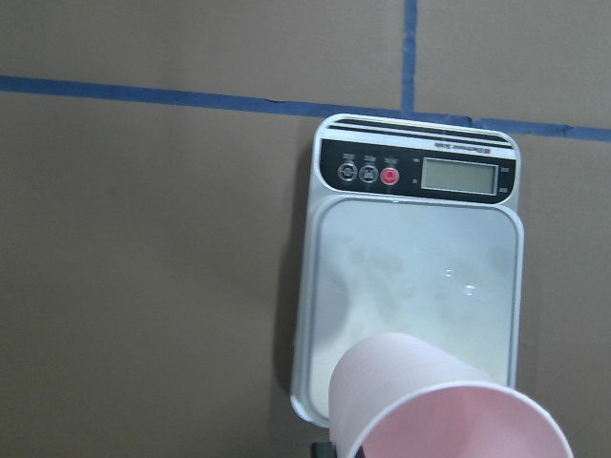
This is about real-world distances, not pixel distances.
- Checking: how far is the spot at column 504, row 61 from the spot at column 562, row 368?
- approx. 23.6 centimeters
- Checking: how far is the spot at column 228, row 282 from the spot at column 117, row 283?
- approx. 7.1 centimeters
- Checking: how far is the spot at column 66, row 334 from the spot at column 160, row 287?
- approx. 6.6 centimeters
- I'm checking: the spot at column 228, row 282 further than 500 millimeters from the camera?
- no
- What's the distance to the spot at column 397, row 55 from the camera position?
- approx. 31.6 centimeters
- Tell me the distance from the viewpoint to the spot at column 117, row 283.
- approx. 29.1 centimeters
